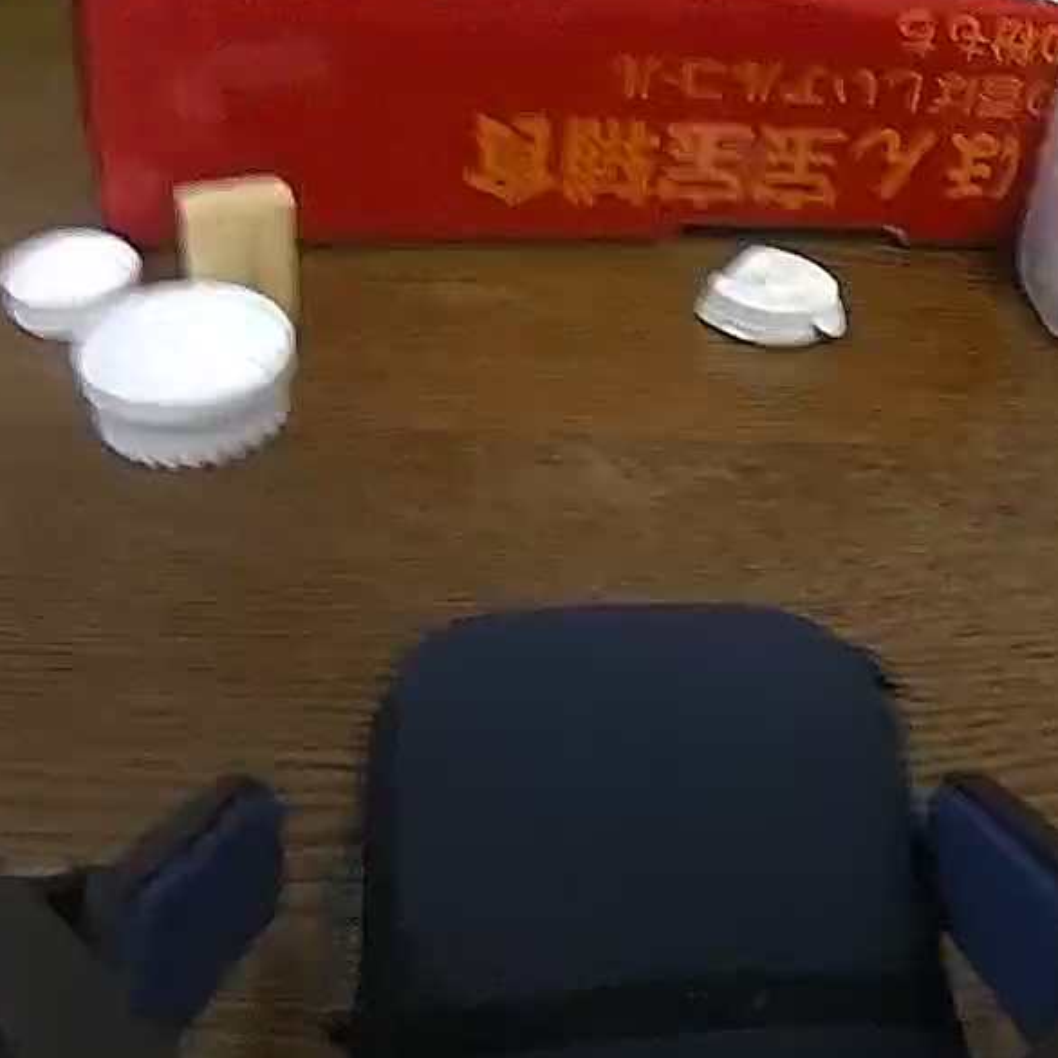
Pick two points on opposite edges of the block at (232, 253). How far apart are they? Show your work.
Real span ≈ 2.4 cm
Opposite edges: (179, 258), (300, 248)
Apparent span = √((300 − 179)² + (258 − 248)²) = 121 px
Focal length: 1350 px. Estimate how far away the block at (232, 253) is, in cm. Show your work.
Depth = focal length × real span ÷ apparent span = 1350 × 2.4 ÷ 121 = 26.8 cm
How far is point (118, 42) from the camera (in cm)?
25.7
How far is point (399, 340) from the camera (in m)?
0.274
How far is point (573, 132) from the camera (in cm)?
28.7
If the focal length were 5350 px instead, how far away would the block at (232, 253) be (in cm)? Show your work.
Depth = focal length × real span ÷ apparent span = 5350 × 2.4 ÷ 121 = 106.1 cm
